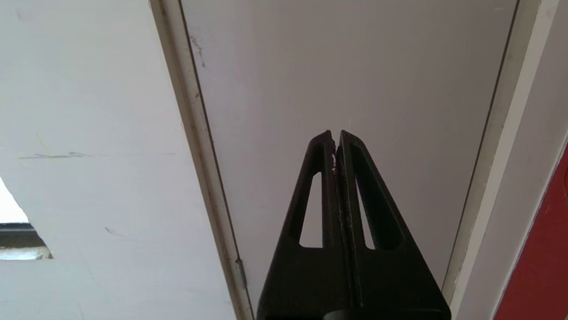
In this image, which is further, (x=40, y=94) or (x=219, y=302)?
(x=219, y=302)

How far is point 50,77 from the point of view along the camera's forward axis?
1.982 ft

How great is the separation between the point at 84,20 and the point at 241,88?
257mm

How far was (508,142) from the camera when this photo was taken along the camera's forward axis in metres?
0.598

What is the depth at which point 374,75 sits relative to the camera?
0.580m

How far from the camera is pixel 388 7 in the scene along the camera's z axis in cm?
51.8

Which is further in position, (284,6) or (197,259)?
(197,259)

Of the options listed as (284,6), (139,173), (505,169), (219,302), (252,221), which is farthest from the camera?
(219,302)

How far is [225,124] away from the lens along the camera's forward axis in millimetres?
663

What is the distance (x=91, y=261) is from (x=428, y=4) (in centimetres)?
92.1

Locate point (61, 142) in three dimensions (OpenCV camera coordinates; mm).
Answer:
(-421, -33, 681)

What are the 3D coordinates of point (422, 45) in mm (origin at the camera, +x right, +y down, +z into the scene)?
(223, -184, 545)

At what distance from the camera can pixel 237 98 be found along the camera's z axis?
628mm

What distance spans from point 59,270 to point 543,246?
3.633 ft

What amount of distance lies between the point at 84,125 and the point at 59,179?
0.160 m

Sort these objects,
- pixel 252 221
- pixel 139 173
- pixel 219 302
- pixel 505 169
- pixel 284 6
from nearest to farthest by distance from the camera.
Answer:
pixel 284 6
pixel 505 169
pixel 139 173
pixel 252 221
pixel 219 302

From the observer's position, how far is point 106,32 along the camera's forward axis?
55.1 centimetres

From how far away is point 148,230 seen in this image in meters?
0.800

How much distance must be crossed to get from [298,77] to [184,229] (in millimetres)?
428

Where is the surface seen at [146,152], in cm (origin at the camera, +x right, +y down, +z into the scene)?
(-25.9, -1.4, 67.6)

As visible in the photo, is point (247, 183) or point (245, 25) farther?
point (247, 183)

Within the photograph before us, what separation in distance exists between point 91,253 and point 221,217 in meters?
0.344

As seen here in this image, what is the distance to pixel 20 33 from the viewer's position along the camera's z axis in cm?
56.5
